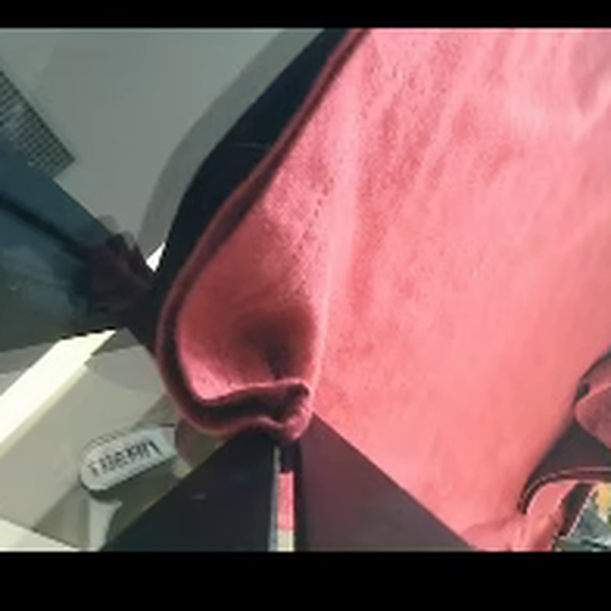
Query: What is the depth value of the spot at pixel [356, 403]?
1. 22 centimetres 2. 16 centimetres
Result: 1
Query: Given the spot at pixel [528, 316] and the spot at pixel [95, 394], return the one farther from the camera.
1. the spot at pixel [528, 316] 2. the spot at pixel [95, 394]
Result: 1
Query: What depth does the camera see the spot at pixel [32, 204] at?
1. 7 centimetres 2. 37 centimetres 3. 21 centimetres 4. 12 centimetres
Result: 4
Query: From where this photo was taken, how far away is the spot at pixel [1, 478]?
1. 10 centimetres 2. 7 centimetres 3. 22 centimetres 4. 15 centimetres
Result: 4
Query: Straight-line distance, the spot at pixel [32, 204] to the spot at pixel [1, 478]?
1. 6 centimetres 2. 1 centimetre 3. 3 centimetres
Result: 1
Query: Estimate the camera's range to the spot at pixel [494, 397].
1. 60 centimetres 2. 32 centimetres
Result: 2
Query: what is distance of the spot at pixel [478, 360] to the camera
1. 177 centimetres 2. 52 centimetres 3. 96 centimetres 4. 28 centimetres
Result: 4
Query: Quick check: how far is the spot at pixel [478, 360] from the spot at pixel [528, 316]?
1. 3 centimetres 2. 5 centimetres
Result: 1
